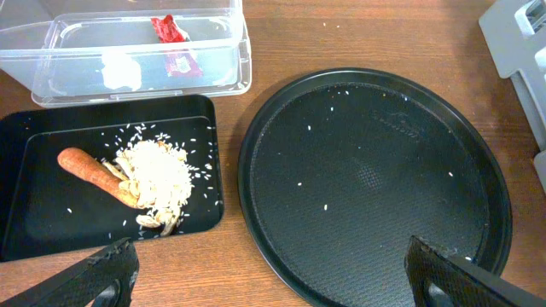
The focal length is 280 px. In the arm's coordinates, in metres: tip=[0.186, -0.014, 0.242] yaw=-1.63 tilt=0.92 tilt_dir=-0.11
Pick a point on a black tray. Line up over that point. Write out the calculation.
Black tray: at (43, 230)
Spot straight below the gripper: (257, 278)
Offset right in the picture: about -0.257 m
Offset up in the picture: about 0.049 m
Picture right, in the arm's axes = (cos(yaw), sin(yaw)) = (cos(-1.63), sin(-1.63)) = (-0.059, -0.998)
Picture up, in the arm's axes = (-sin(yaw), cos(yaw)) = (0.998, -0.059)
Move = offset right * picture right + offset up * picture up = -0.257 * (-0.059, -0.998) + 0.049 * (0.998, -0.059) = (0.064, 0.254) m
Target = tip + move = (0.186, -0.014) + (0.064, 0.254) = (0.250, 0.240) m
Length of the move = sqrt(0.064^2 + 0.254^2) = 0.262 m
Already lined up (within 0.02 m)? 0.262 >= 0.02, so no
